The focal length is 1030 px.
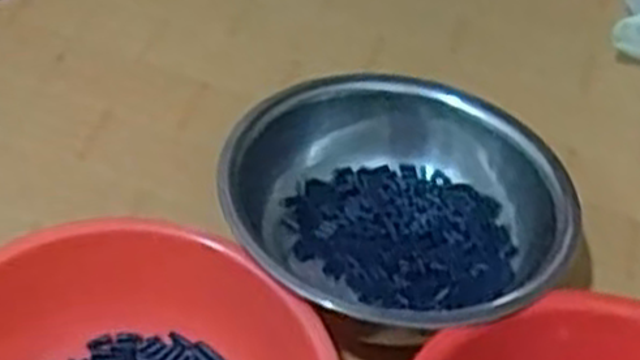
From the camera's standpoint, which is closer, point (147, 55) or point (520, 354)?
point (520, 354)

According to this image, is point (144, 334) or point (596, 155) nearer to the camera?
point (144, 334)

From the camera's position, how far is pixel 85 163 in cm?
101.7

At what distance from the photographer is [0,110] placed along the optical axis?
106.4 cm

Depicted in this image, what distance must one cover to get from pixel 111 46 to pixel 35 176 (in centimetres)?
21.2

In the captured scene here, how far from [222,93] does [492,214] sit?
0.324 meters

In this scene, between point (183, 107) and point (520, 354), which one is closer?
point (520, 354)

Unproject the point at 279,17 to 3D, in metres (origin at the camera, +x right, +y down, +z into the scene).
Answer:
(-0.048, -0.192, 1.209)

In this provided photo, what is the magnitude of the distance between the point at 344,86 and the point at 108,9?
1.043 feet

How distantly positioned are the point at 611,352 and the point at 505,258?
0.176m

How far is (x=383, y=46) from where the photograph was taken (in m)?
1.226

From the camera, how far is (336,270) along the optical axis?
1.013m

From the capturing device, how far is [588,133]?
1210 millimetres

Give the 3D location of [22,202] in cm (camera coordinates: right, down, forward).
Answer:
(-29.3, 2.2, 100.1)

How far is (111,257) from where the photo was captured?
86.9 cm

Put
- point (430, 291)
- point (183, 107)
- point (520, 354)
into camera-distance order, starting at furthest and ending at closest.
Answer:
1. point (183, 107)
2. point (430, 291)
3. point (520, 354)

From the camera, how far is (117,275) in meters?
0.876

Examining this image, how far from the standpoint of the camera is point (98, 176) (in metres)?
1.016

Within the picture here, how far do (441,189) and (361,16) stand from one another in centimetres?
27.2

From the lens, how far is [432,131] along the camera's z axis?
103.3cm

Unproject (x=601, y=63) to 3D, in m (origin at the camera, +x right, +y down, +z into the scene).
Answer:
(0.342, -0.142, 1.265)

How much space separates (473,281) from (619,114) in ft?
1.179

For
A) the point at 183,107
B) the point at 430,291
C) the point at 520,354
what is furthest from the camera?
the point at 183,107
